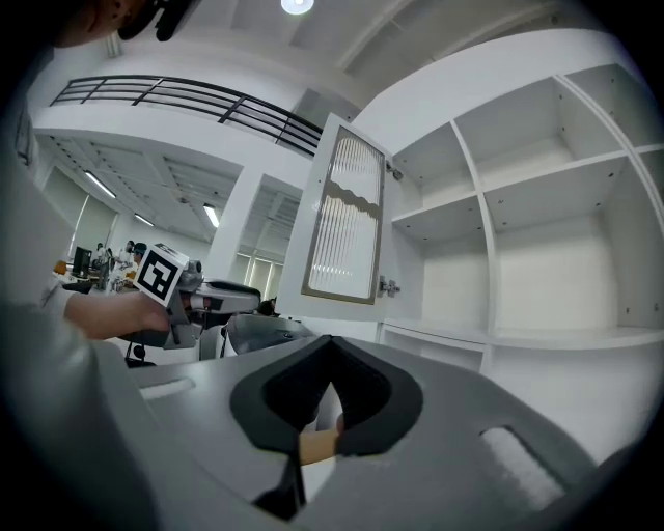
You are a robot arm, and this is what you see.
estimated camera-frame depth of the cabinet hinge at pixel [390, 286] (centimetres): 44.9
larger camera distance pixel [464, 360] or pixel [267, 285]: pixel [267, 285]
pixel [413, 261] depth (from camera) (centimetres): 53.6
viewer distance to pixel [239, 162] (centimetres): 121.2
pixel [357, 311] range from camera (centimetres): 38.7
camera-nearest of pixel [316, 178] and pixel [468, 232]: pixel [316, 178]
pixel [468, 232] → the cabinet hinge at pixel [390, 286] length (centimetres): 33.0
